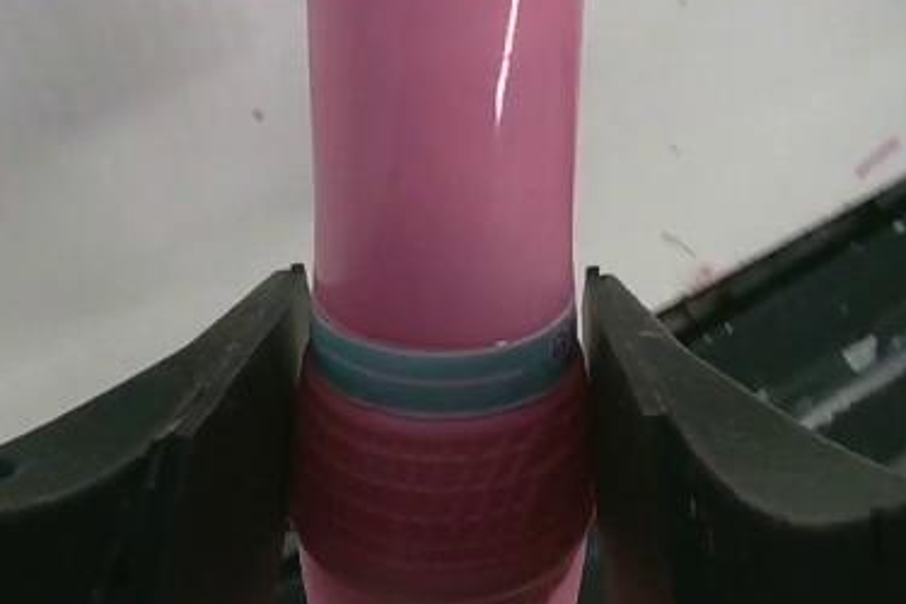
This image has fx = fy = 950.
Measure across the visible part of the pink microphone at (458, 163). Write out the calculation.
Real size ≈ 3.2 cm
Opposite edges: (312, 163), (573, 164)
Apparent size = √((573 − 312)² + (164 − 163)²) = 261 px
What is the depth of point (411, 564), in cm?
11.4
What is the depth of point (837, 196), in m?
0.324
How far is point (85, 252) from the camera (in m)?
0.212
